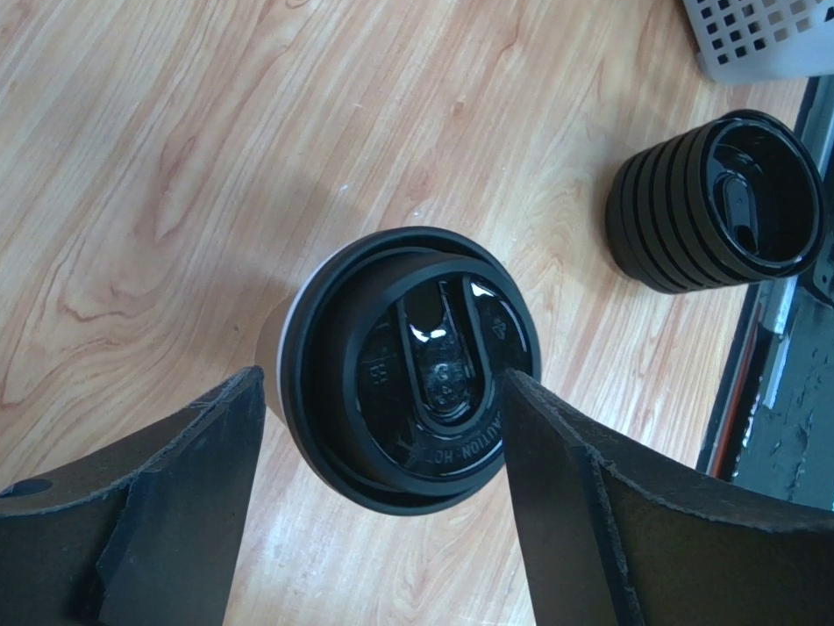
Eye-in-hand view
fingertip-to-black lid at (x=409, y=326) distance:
2.2 cm
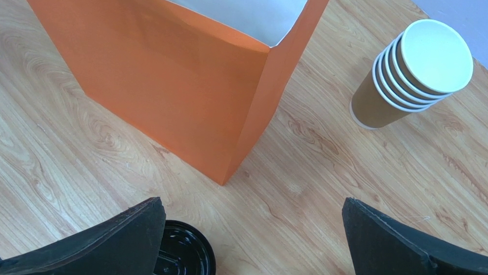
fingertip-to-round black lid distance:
18.4 cm
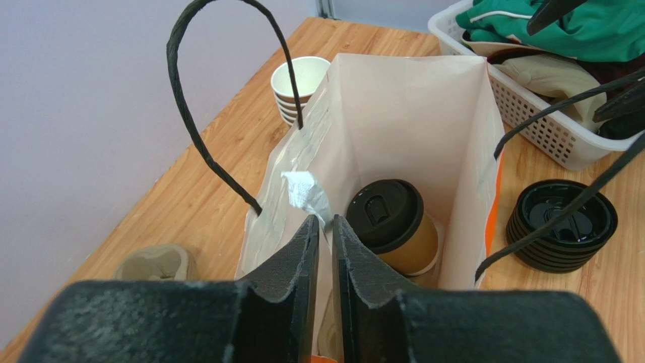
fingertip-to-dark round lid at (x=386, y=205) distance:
19.4 cm
